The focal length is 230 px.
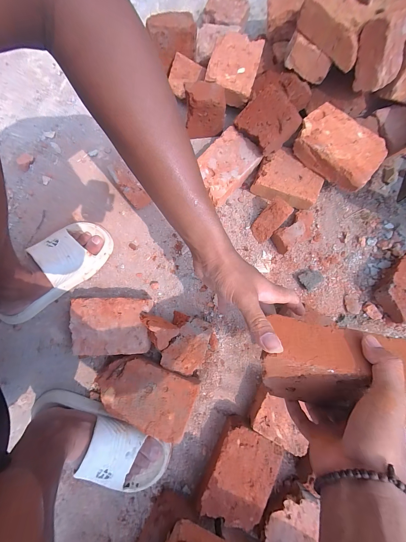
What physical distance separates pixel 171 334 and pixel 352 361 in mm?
289

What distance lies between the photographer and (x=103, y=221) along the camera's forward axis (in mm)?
542

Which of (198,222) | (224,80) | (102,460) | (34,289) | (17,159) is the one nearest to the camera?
(198,222)

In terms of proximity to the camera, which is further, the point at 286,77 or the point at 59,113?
the point at 59,113

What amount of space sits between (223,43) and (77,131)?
391mm

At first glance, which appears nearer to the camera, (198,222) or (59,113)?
(198,222)

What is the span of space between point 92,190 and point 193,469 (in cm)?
62.9

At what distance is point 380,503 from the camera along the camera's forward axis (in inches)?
6.19

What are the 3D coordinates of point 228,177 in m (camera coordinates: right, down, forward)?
(0.056, -0.203, 0.503)

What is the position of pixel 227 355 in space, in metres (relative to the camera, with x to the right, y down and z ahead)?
(0.051, 0.175, 0.480)

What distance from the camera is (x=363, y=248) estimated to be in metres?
0.511

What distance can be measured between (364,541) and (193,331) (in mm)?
322

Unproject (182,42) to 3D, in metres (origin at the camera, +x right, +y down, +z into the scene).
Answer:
(-0.046, -0.505, 0.512)

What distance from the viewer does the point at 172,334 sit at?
42.9 cm

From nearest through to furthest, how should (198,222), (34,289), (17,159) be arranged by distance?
1. (198,222)
2. (34,289)
3. (17,159)

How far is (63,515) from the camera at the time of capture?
0.418 metres

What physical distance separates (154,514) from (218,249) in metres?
0.453

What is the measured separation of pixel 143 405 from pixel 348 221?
1.883 feet

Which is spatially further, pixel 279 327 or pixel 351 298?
pixel 351 298

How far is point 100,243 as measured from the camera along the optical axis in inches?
19.66

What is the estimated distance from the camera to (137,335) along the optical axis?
1.445 ft

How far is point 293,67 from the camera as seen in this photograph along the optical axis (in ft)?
1.621

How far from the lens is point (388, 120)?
1.697 feet
